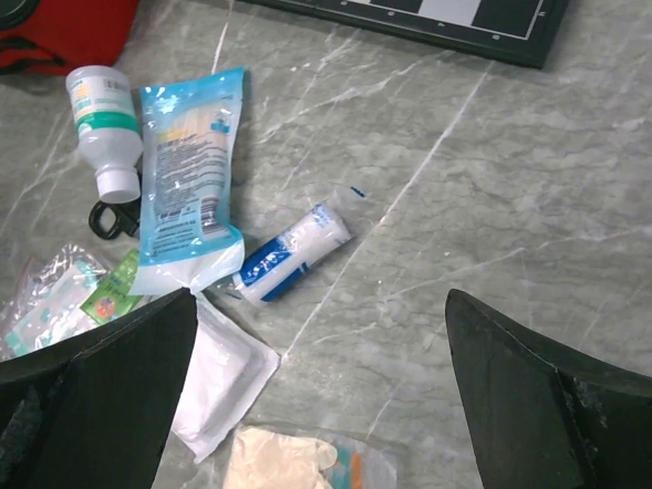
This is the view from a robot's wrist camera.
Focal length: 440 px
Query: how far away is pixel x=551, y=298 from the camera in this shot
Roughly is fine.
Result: 10 inches
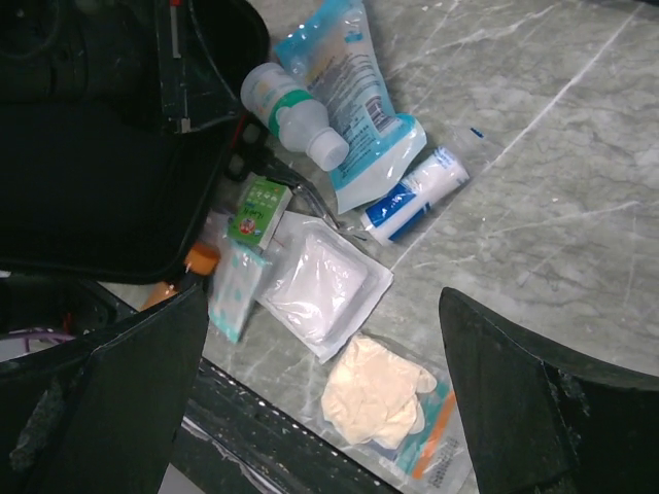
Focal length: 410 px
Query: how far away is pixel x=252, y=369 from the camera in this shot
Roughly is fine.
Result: 15 inches
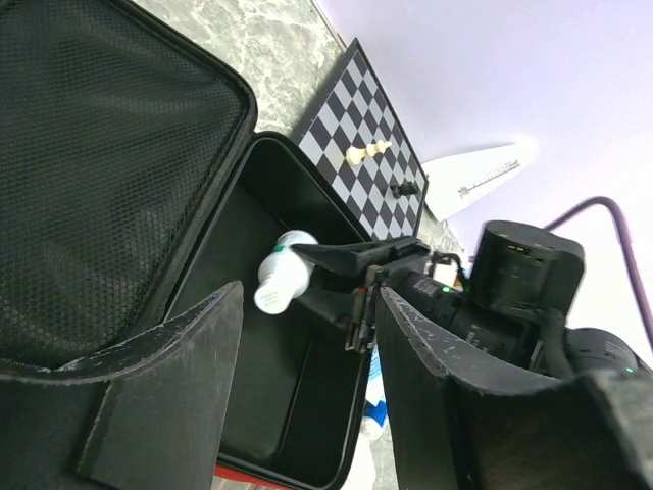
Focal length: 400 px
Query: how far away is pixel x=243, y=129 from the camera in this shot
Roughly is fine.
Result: 12 inches
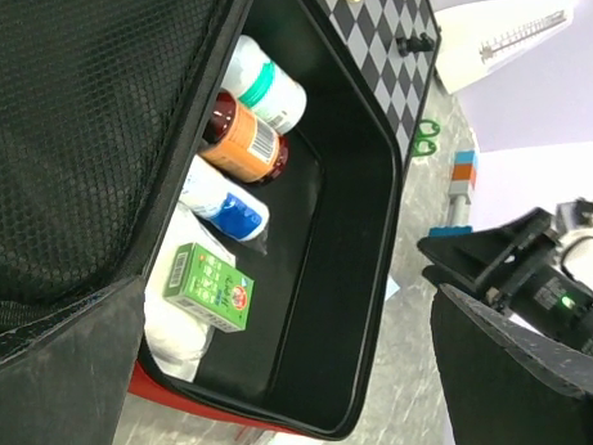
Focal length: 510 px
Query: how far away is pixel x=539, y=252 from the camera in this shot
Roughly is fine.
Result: 18 inches
